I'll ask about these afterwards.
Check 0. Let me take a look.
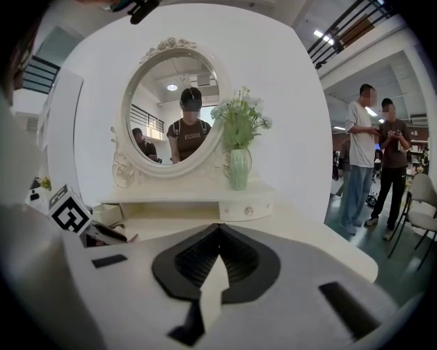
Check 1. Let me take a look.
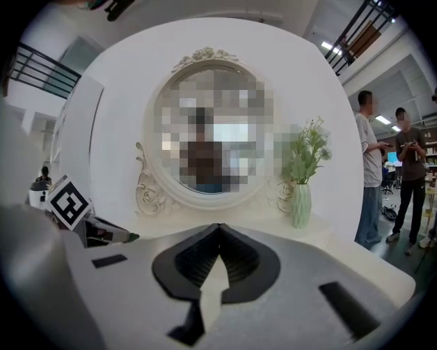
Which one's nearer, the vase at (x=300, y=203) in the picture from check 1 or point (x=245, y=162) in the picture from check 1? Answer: vase at (x=300, y=203) in the picture from check 1
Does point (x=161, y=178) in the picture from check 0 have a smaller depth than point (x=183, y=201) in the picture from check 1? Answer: no
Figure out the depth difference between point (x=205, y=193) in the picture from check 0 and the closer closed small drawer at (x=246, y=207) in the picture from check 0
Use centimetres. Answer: 4
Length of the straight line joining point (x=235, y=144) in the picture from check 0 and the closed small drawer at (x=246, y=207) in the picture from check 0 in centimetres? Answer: 19
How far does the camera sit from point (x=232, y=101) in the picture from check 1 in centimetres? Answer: 35
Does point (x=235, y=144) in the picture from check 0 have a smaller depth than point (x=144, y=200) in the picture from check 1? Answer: yes
